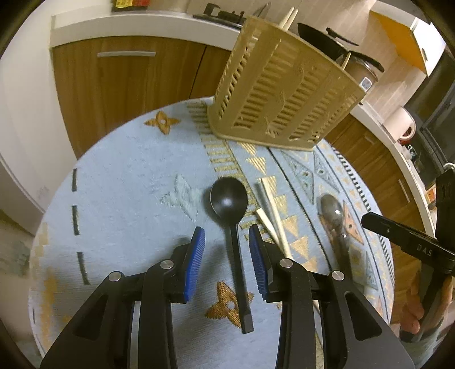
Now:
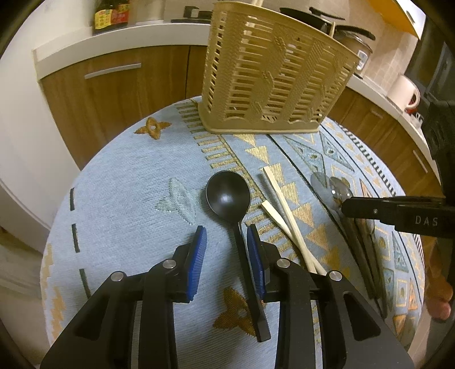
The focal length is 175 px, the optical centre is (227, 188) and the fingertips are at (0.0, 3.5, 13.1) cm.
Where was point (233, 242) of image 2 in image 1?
[229, 241]
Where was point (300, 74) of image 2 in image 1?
[309, 99]
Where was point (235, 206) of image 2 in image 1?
[234, 209]
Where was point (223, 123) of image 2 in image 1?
[230, 131]
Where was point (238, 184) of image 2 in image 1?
[239, 189]
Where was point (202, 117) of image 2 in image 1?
[210, 120]
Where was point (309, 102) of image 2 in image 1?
[311, 124]
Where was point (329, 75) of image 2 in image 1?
[334, 103]
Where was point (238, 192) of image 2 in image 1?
[238, 197]
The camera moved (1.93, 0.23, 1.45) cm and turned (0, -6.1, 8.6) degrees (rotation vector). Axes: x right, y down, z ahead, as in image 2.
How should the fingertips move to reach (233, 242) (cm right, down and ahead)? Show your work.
In image 1: (229, 241)
Lens distortion: small
Without the rotation = (229, 241) rotated by (0, 6.1, -8.6) degrees = (256, 239)
Parallax in x = 256 - 233 = 23 px
Pixels from centre = 256 - 227 = 29 px
Depth = (focal length · move right - pixels from centre · move ahead) / parallax = (175 · 1.93 - 29 · 1.45) / 23 = (337.75 - 42.05) / 23 = 295.7 / 23 = 12.9 cm
Right of the camera = (x - centre x) · depth / focal length = (233 - 227) · 12.9 / 175 = 0.4 cm
Down from the camera = (y - centre y) · depth / focal length = (242 - 188) · 12.9 / 175 = 4.0 cm
Offset = (right, down, depth) - fingertips = (0.4, 4.0, 12.9) - (0.0, 3.5, 13.1) = (0.4, 0.5, -0.2) cm
Would the fingertips close on that exact spot? yes
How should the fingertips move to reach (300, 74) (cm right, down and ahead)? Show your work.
In image 1: (309, 99)
Lens distortion: too large to triangulate
Depth ≈ 14.4 cm
Right of the camera ≈ 7.7 cm
Down from the camera ≈ -12.1 cm
Offset = (right, down, depth) - fingertips = (7.7, -12.1, 14.4) - (0.0, 3.5, 13.1) = (7.7, -15.6, 1.3) cm
Would the fingertips close on that exact spot? no
